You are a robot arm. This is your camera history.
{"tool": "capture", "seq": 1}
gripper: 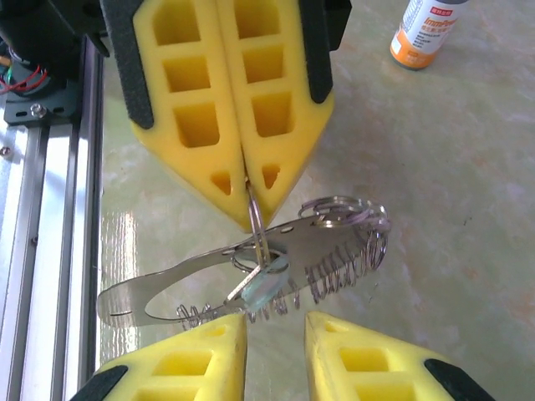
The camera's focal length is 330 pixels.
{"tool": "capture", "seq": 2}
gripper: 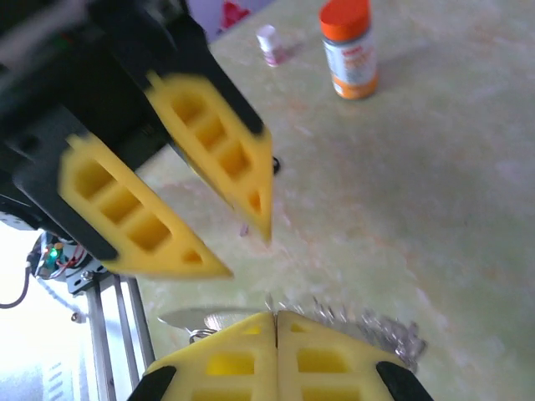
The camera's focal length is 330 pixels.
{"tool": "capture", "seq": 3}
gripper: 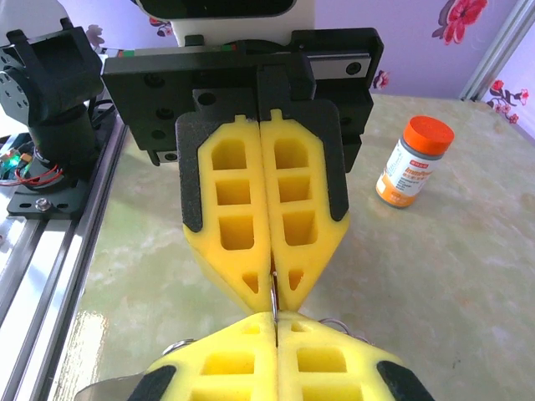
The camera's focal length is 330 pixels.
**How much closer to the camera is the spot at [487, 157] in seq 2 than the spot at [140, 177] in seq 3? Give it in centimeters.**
8.0

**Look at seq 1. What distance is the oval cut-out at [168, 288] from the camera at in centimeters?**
26.8

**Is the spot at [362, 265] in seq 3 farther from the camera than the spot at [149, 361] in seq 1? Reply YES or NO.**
YES

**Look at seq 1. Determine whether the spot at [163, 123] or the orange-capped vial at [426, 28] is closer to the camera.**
spot at [163, 123]

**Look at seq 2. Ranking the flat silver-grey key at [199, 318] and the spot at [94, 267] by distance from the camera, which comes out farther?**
spot at [94, 267]

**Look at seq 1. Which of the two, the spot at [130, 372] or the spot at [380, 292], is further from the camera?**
spot at [380, 292]

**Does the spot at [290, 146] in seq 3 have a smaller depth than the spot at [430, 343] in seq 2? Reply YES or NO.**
YES

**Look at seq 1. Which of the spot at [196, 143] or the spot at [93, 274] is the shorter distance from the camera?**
spot at [196, 143]

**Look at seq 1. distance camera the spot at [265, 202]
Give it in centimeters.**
8.4

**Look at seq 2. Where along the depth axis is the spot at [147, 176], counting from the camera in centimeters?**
47.2

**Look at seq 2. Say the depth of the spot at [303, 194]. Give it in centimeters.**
37.0

